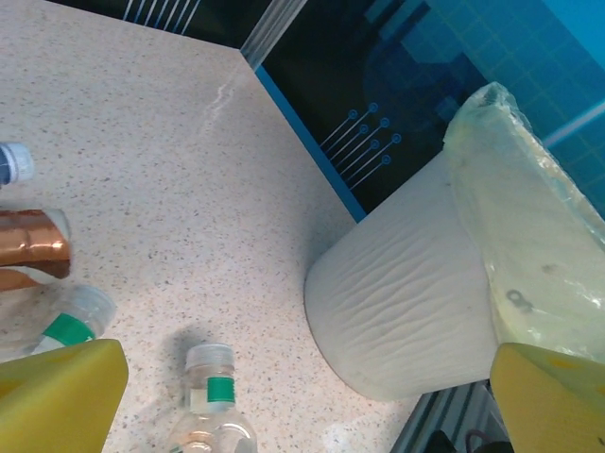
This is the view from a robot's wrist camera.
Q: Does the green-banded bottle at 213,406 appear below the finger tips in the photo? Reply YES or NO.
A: YES.
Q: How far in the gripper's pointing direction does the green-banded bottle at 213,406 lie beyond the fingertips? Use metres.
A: 0.119 m.
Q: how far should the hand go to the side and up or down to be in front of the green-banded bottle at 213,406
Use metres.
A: Left by 0.072 m, down by 0.179 m.
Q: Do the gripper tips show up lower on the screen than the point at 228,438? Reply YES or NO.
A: NO.
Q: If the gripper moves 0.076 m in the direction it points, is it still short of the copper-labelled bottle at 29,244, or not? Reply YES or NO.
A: YES.
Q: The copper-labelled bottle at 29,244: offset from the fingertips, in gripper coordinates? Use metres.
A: Left by 0.190 m, down by 0.051 m, forward by 0.144 m.
